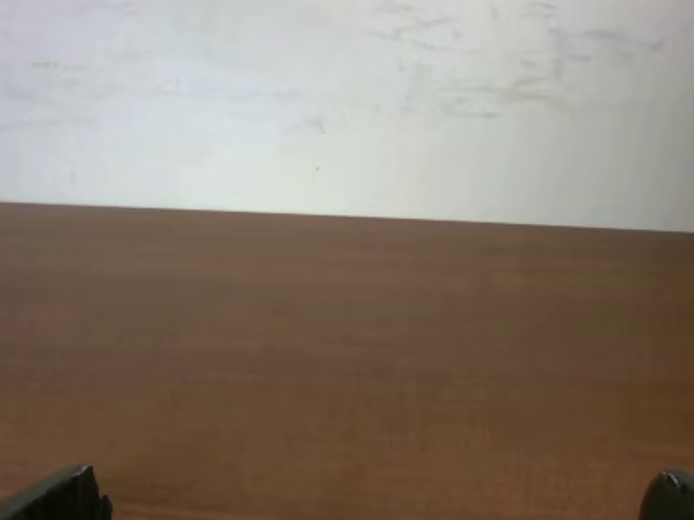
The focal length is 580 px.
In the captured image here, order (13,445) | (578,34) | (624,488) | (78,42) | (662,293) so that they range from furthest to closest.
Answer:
(78,42), (578,34), (662,293), (13,445), (624,488)

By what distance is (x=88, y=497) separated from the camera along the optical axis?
0.300 feet

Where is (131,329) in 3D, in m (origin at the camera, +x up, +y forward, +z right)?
(-0.052, 0.436, -0.159)

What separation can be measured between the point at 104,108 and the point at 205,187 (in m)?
0.123

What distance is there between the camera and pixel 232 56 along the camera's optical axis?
0.567 m

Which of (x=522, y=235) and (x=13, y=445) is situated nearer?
(x=13, y=445)

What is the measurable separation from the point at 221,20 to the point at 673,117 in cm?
44.0

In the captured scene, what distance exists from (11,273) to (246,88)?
271 millimetres

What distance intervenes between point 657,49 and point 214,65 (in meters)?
0.414

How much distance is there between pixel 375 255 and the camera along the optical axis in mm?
548

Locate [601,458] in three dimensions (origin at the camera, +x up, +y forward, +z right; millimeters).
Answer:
(-113, 322, 146)

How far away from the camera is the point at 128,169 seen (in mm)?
631

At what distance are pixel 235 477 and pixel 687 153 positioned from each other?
1.720 feet

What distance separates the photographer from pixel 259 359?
15.94 inches

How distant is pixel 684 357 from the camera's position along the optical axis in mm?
408

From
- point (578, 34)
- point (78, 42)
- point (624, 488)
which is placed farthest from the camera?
point (78, 42)

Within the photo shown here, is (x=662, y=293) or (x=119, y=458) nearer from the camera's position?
(x=119, y=458)

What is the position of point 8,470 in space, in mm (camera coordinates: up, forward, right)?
(-114, 316, -183)

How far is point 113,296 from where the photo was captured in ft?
1.570

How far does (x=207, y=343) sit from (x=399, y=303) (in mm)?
153

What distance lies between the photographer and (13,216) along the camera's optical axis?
0.622m

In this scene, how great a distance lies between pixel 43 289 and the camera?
0.487 m

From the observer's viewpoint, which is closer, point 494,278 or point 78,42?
point 494,278
